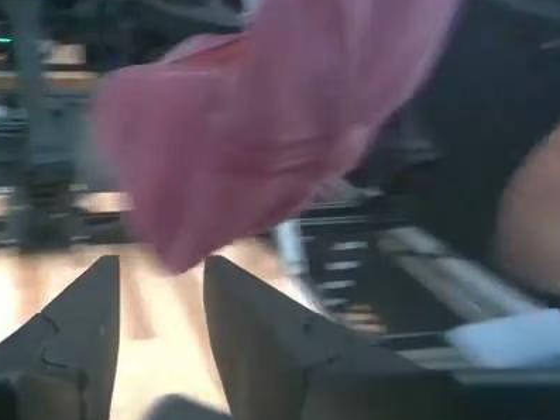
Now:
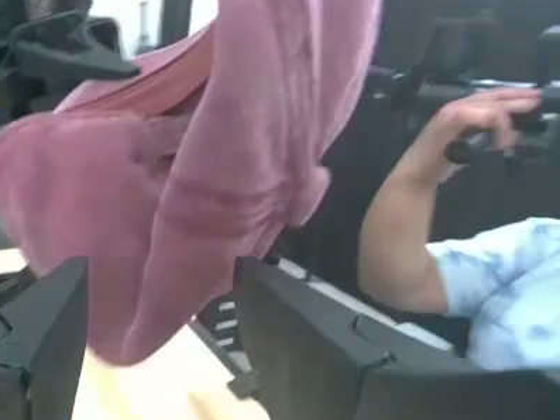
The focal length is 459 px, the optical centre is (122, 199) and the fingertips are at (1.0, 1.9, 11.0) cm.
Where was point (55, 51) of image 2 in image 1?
[172, 5]
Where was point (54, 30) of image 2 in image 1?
out of view
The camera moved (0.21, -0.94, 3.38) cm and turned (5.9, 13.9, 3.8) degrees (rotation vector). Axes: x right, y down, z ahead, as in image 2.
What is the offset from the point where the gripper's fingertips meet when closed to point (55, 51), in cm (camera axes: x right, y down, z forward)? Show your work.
Same point in image 1: (172, 5)
Lens distortion: small
Without the rotation = (172, 5) rotated by (-5.9, -13.9, -3.8) degrees = (49, 59)
Disparity in y = 59 - 51 = 8 px, too small to triangulate
Depth: about 29.0 cm
Right of the camera = (x - centre x) * depth / focal length = (55 - 122) * 29.0 / 459 = -4.2 cm
Down from the camera = (y - centre y) * depth / focal length = (51 - 199) * 29.0 / 459 = -9.4 cm
From the fingertips = (right, down, depth) - fingertips = (-4.2, -9.4, 29.0) - (1.0, 1.9, 11.0) = (-5.2, -11.3, 18.0) cm
Between the fingers? no
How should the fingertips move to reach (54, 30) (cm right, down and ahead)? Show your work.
Same point in image 1: out of view, so can't triangulate
Depth: about 28.7 cm
Right of the camera = (x - centre x) * depth / focal length = (54 - 122) * 28.7 / 459 = -4.3 cm
Down from the camera = (y - centre y) * depth / focal length = (30 - 199) * 28.7 / 459 = -10.6 cm
From the fingertips = (right, down, depth) - fingertips = (-4.3, -10.6, 28.7) - (1.0, 1.9, 11.0) = (-5.3, -12.5, 17.7) cm
Between the fingers? no
